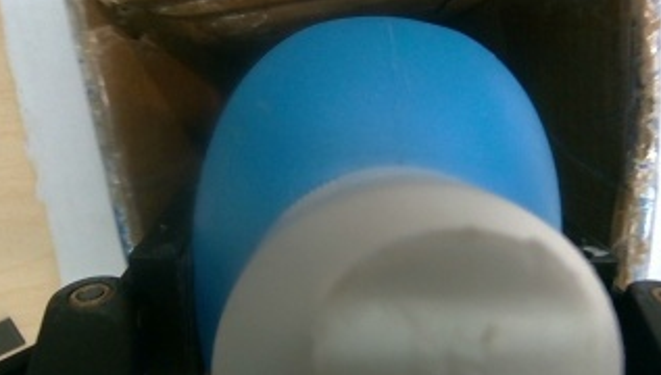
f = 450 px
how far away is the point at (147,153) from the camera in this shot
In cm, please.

9.6 centimetres

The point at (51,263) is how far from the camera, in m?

0.278 metres

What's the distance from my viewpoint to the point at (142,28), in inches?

4.0 inches

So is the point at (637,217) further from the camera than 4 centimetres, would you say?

yes

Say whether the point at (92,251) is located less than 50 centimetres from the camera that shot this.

yes

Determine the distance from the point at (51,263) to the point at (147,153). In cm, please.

23.5 centimetres

